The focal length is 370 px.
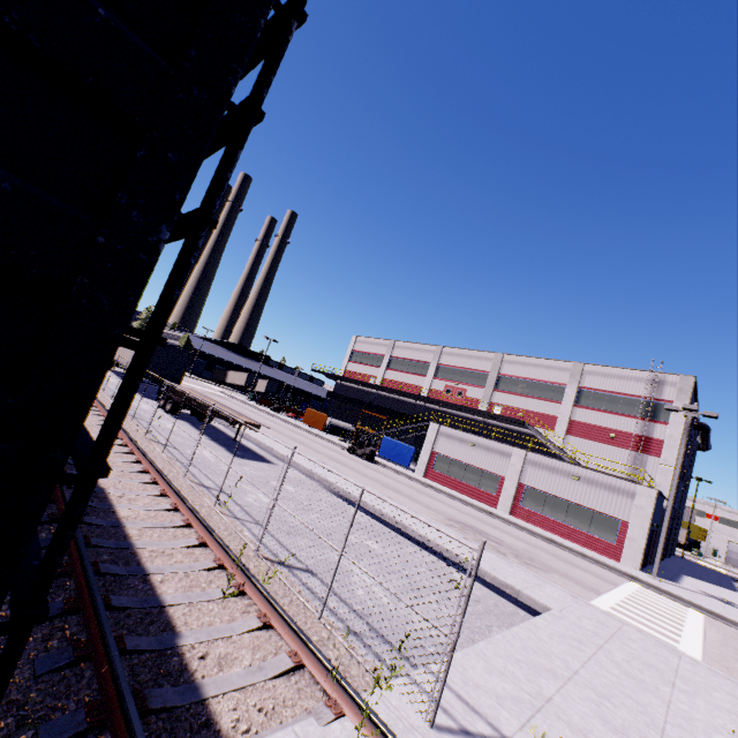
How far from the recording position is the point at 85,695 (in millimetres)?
3207

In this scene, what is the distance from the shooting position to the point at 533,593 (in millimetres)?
10422

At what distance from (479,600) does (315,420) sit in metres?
35.9

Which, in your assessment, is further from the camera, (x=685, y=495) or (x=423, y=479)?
(x=685, y=495)

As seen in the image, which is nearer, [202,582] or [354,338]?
[202,582]

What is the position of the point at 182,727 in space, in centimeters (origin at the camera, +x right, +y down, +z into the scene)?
(-164, 316, 325)

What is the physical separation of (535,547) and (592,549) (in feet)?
24.6

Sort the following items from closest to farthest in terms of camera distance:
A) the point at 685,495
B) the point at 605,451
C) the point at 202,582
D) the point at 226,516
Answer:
the point at 202,582 → the point at 226,516 → the point at 605,451 → the point at 685,495

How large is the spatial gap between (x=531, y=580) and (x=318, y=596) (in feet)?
27.4

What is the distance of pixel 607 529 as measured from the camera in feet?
77.6

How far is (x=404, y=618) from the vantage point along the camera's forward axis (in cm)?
742

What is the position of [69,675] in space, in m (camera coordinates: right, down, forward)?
(-2.73, 2.79, 3.36)

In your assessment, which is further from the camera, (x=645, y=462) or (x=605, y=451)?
(x=605, y=451)

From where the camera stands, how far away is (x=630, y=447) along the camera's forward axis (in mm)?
30375

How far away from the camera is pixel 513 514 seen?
89.8 ft

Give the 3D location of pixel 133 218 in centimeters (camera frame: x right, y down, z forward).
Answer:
(-70, -44, 109)

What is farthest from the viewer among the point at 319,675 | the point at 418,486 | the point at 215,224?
the point at 418,486

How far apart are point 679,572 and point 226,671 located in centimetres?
3755

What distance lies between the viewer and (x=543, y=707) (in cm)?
529

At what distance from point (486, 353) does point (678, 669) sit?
3538 cm

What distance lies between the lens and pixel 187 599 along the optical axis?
498cm

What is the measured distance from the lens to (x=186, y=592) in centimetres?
516

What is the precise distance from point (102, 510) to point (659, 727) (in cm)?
990
